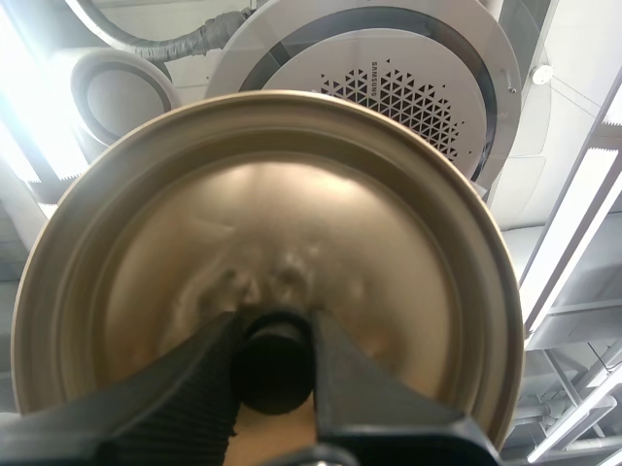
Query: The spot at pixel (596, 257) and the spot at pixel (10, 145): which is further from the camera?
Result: I'd go with the spot at pixel (596, 257).
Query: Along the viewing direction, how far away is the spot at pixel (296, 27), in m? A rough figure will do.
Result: Close to 0.87 m.
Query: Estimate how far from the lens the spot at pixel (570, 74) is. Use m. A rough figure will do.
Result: Depth: 1.23 m.
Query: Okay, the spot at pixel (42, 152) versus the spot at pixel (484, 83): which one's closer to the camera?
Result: the spot at pixel (484, 83)
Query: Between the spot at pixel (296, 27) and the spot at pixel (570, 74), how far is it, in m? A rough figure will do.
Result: Best guess: 0.95 m.
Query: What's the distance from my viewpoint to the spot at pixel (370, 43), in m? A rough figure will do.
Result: It's roughly 0.86 m from the lens.
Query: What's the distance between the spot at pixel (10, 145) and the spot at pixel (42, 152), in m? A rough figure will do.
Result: roughly 0.09 m
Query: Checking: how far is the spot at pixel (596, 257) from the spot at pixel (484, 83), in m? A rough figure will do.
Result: Straight line: 0.84 m.
